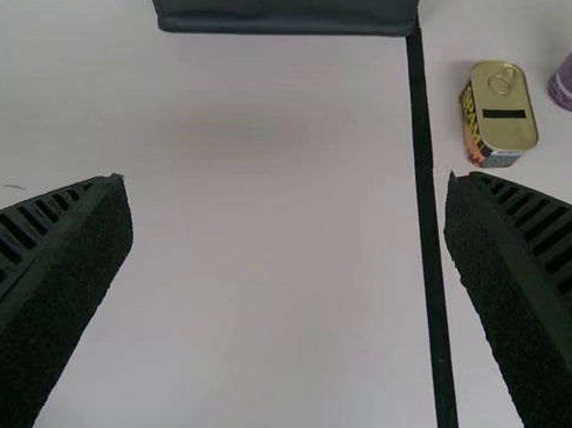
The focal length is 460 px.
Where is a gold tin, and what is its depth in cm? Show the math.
Location: (501, 131)
Edges: (491, 60), (505, 166)
Apparent span = sqrt((505 - 491)^2 + (166 - 60)^2) = 107 px
Actual span: about 10.9 cm
Depth = focal length * actual span / apparent span = 460 * 10.9 / 107 = 46.9 cm
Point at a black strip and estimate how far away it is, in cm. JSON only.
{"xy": [446, 412], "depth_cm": 37.8}
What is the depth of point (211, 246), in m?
0.435
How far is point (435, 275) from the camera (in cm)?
42.5
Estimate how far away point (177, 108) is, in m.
0.497
